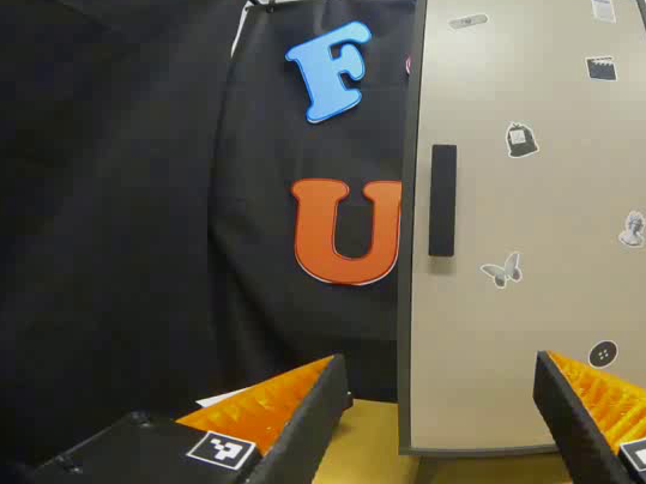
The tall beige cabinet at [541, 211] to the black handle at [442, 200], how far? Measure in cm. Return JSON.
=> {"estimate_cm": 12.3}
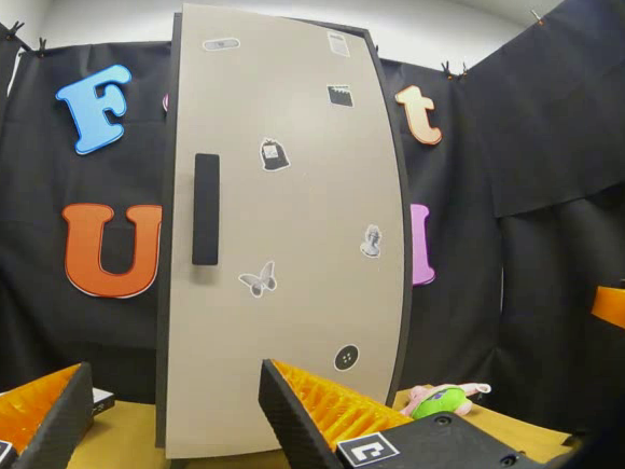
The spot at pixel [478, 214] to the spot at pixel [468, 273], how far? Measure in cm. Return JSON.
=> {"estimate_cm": 23.8}
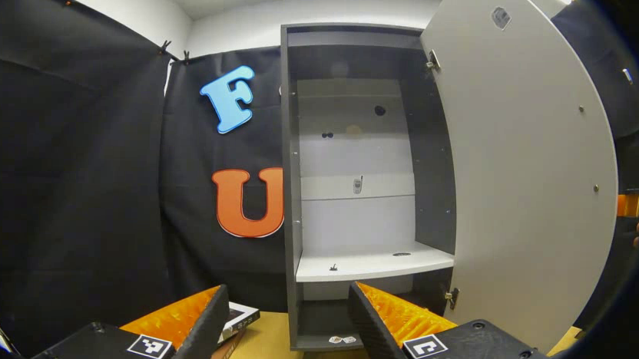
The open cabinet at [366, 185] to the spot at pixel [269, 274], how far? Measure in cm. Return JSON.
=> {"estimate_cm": 49.3}
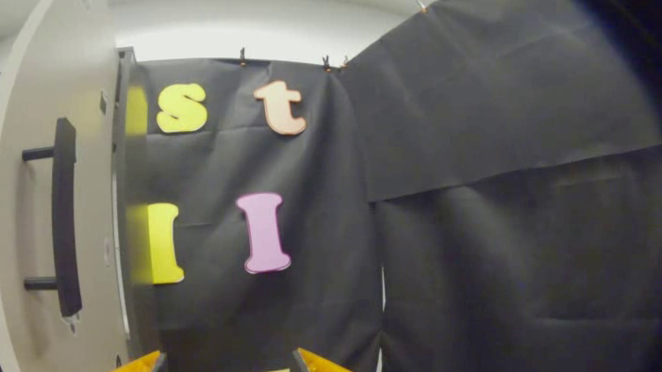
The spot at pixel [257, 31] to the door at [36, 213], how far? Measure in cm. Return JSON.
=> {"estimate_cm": 143.5}
